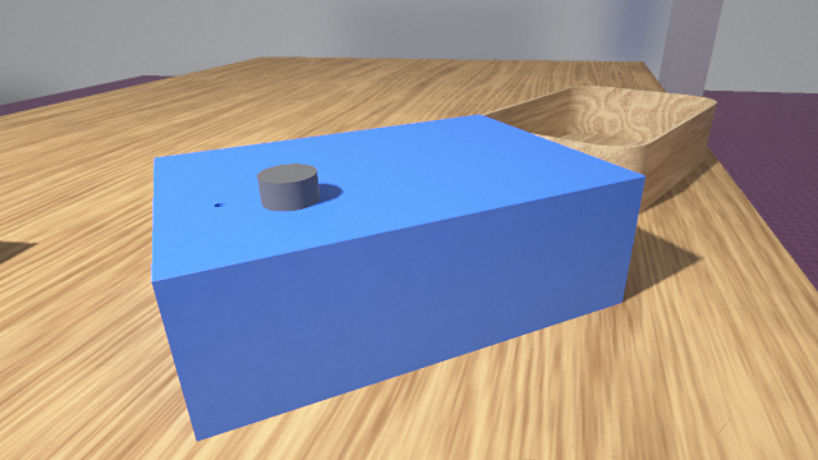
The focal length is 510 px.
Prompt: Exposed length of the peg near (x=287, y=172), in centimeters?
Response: 1.2

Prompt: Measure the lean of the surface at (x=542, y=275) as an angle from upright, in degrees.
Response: 0

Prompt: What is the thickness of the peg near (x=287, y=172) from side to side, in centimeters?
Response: 2.4

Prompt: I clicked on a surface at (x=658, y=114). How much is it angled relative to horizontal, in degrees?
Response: 90

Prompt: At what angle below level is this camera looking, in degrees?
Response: 25

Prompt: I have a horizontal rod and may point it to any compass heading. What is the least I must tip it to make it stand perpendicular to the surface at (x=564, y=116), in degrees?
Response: 0

